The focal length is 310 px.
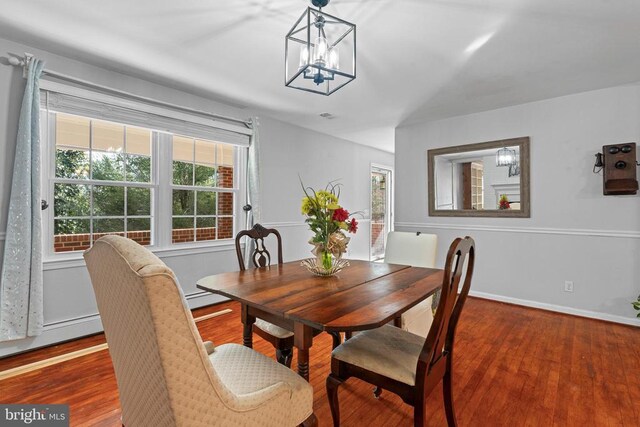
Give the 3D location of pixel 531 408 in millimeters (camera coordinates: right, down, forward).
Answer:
(1208, 1114, 1792)

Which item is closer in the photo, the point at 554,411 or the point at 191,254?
the point at 554,411

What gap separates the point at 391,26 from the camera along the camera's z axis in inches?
83.7

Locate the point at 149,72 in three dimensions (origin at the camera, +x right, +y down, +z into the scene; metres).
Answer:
(-1.58, -1.30, 2.90)

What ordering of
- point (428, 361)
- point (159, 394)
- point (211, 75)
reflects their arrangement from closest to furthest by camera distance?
point (159, 394), point (428, 361), point (211, 75)

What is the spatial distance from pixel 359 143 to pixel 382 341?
4.87 meters

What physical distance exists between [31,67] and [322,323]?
9.43 ft

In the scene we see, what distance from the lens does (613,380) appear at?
2090 mm

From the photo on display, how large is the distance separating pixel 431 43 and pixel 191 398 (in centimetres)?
260

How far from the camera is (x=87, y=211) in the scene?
2.80 meters

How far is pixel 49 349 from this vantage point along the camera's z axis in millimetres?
2508

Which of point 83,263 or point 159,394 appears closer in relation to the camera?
point 159,394

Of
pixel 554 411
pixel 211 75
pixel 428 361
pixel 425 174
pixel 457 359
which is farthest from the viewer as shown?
pixel 425 174

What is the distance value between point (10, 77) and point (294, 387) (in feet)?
9.96

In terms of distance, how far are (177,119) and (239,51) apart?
117 cm

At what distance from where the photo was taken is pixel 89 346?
2.57 meters

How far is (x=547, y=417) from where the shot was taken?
1.72 metres

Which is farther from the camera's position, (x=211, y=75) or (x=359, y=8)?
(x=211, y=75)

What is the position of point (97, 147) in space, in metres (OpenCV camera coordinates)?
(-2.02, -0.60, 2.85)

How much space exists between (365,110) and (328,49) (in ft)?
7.92

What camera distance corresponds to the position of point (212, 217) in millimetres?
3752

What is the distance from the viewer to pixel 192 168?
3.55m

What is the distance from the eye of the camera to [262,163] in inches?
166
